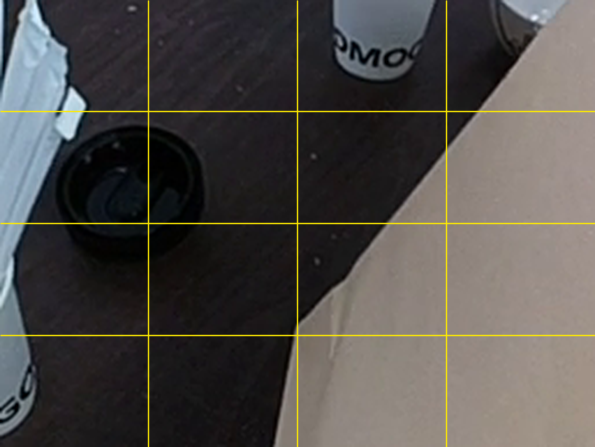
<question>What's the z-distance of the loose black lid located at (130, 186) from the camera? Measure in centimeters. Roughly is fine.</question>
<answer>48 cm.</answer>
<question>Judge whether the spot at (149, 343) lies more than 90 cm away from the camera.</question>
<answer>No.</answer>
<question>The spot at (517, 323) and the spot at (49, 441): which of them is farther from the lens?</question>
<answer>The spot at (49, 441).</answer>
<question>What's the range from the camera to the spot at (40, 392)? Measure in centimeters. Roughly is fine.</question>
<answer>40 cm.</answer>
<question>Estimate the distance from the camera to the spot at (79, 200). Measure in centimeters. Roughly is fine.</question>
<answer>47 cm.</answer>
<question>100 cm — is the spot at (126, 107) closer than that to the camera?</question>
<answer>Yes.</answer>
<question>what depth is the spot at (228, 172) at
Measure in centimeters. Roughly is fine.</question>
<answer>51 cm.</answer>
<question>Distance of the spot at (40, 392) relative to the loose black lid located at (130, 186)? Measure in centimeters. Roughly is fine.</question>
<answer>14 cm.</answer>
